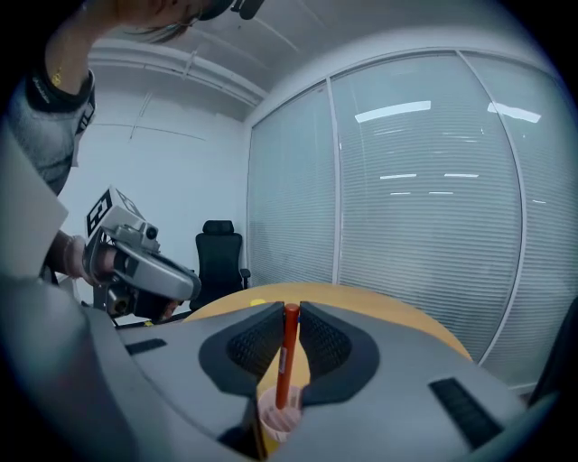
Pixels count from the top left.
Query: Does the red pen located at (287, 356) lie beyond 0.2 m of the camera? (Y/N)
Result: N
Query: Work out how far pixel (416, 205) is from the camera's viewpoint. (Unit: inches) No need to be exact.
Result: 22 in.
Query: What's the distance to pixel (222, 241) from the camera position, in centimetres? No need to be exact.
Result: Around 144 cm.
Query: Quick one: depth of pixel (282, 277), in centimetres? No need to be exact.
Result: 122 cm, roughly.
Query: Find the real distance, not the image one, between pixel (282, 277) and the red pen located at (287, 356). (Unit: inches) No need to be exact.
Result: Best guess: 46 in.
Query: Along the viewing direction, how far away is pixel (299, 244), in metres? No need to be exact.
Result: It's 1.08 m away.
